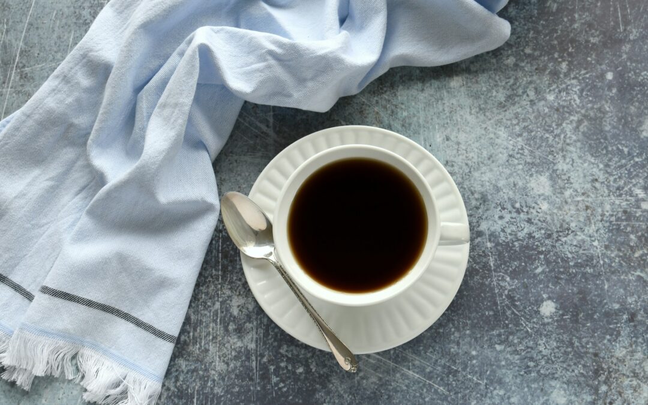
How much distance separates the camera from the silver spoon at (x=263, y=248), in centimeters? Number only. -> 49.0
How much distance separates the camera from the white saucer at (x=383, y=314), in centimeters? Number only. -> 48.8
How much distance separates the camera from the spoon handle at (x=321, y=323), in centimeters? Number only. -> 47.5
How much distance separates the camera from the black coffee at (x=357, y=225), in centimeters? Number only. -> 46.8
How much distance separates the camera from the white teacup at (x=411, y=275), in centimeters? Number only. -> 45.1
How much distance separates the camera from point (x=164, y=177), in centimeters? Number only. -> 50.1
